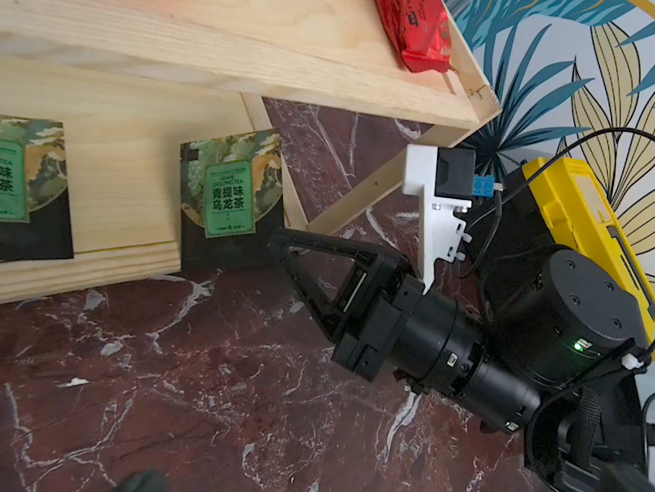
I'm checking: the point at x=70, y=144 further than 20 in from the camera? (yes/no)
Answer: no
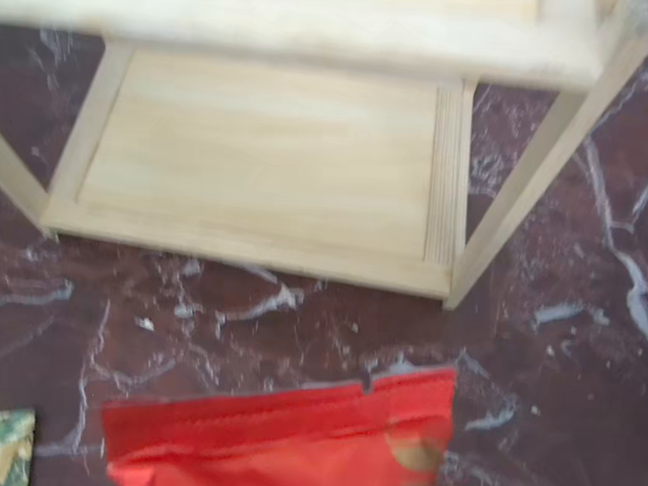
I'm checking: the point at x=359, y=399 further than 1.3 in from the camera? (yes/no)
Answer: yes
